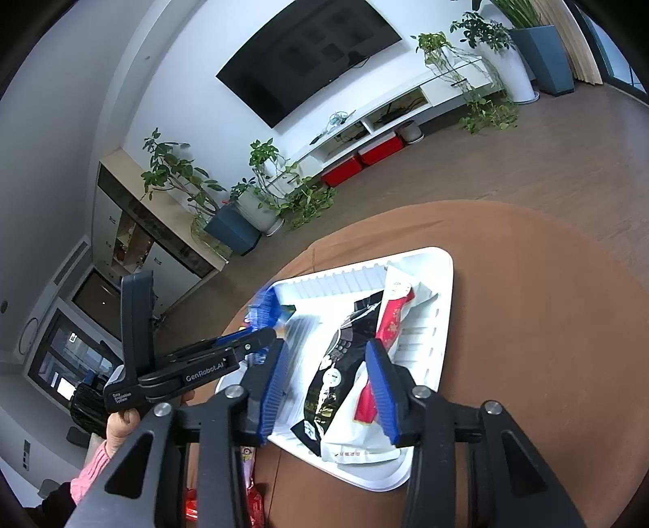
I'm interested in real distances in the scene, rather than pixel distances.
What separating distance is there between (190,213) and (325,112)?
2.090 meters

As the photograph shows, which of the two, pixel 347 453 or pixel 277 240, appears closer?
pixel 347 453

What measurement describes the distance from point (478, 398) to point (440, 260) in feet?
0.390

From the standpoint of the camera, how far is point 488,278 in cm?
18.6

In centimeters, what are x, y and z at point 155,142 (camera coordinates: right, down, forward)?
(-180.5, -147.4, 184.8)

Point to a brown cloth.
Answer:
[548, 325]

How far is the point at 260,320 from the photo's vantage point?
0.993 ft

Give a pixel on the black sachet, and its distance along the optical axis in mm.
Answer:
(345, 366), 192 mm

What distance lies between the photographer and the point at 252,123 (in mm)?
1925

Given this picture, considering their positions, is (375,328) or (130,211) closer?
(375,328)

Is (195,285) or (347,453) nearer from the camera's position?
(347,453)

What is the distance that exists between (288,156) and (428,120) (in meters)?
1.336

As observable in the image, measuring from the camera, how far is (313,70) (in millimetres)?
1489

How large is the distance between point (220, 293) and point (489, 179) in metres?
2.601

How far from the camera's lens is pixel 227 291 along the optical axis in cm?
241.3

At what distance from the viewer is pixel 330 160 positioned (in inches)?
75.54

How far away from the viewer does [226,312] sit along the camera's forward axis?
2.095m

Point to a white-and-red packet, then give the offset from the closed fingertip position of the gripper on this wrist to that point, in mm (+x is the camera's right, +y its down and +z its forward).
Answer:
(392,321), offset (49, -7, 52)

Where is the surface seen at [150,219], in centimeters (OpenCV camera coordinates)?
(-234.5, -83.4, 264.2)

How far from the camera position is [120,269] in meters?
3.618
